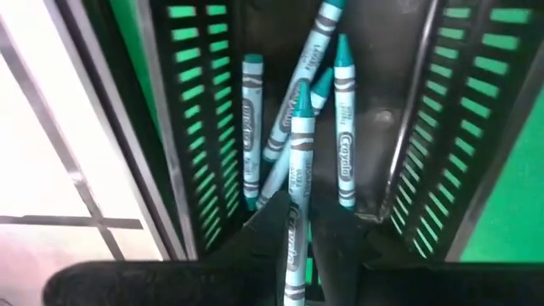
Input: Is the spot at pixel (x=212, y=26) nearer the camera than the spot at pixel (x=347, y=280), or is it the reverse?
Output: the spot at pixel (x=347, y=280)
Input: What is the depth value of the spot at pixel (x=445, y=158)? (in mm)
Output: approximately 108 mm
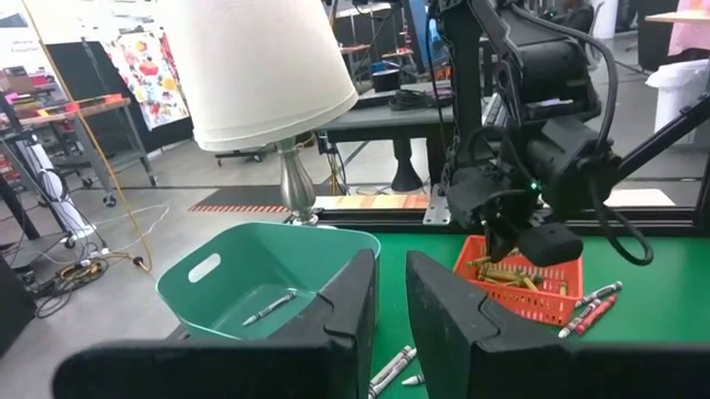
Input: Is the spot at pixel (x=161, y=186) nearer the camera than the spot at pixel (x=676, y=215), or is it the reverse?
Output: the spot at pixel (x=676, y=215)
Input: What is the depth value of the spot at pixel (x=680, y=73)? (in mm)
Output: approximately 2436 mm
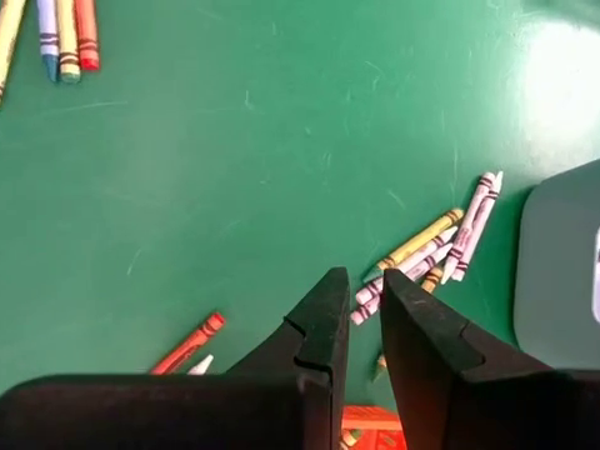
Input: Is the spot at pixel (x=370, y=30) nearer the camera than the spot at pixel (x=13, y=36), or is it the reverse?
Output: the spot at pixel (x=13, y=36)
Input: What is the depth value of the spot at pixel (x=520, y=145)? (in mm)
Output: approximately 315 mm
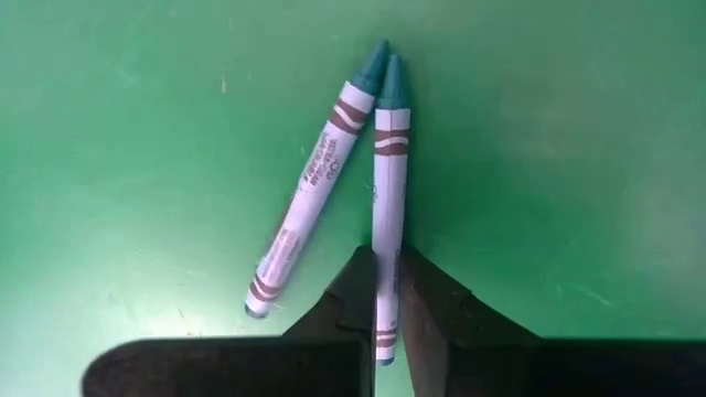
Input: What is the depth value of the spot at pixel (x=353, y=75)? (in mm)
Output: approximately 88 mm
